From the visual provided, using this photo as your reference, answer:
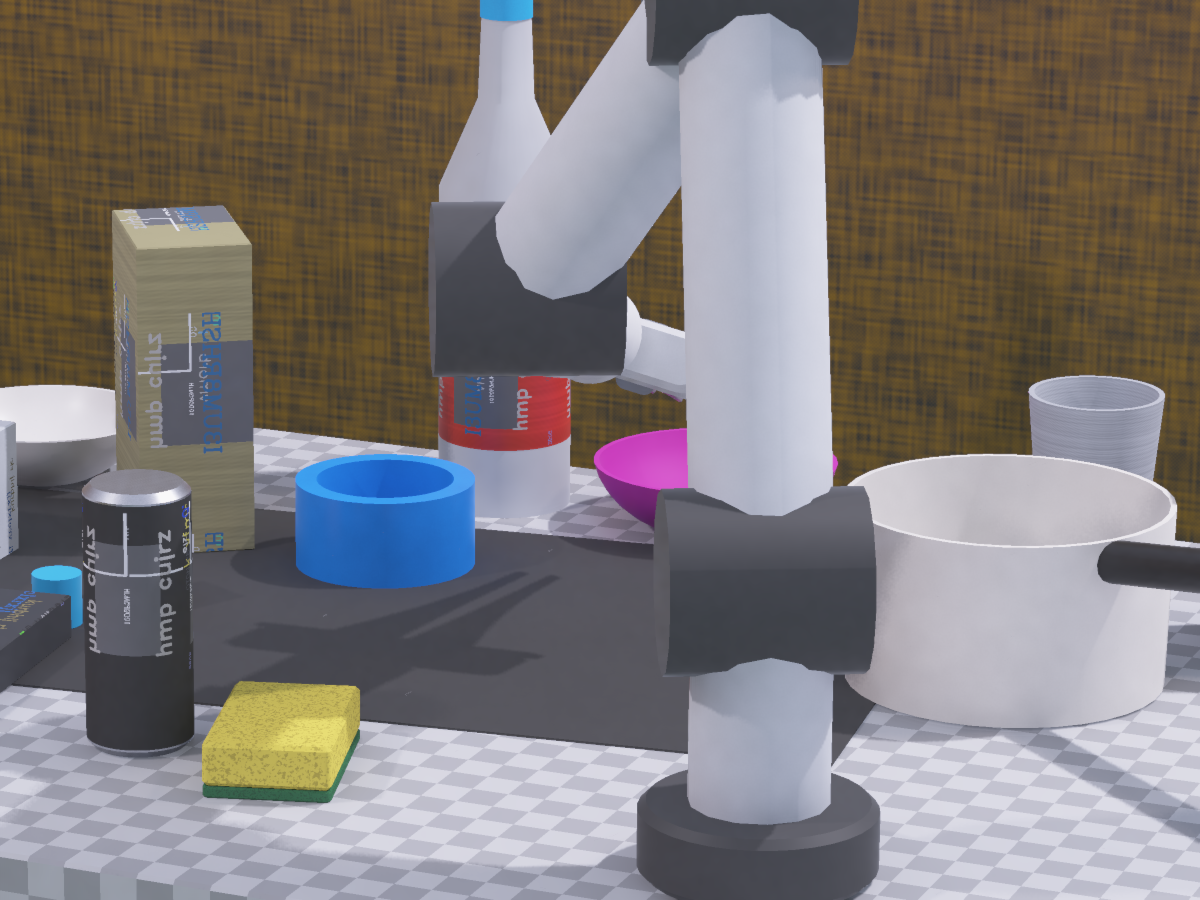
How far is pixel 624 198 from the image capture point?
228.1 centimetres

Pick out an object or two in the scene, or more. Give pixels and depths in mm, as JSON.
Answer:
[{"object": "can", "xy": [138, 612], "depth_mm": 2348}, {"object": "bowl", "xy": [60, 432], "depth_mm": 2890}]

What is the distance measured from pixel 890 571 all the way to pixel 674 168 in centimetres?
27.3

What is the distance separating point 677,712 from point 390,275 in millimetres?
835

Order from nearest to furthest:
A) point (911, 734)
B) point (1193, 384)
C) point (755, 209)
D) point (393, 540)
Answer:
point (755, 209) < point (911, 734) < point (393, 540) < point (1193, 384)

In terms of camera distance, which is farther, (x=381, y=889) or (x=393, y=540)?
(x=393, y=540)

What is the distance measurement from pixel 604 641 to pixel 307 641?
15.6cm

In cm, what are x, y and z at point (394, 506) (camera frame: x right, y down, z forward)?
(-11.1, 3.1, 262.6)

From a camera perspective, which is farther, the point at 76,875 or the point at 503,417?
the point at 503,417

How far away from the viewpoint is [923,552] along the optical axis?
2413mm

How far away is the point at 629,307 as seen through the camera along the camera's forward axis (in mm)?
2463

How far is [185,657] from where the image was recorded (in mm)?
2369

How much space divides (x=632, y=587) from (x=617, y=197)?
0.412 m

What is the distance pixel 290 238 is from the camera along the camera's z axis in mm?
3242

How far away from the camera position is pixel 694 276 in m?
2.191

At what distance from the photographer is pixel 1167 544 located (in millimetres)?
2449

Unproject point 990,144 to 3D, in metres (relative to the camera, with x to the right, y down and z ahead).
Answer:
(0.245, -0.191, 3.036)

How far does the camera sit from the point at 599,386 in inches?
125.26
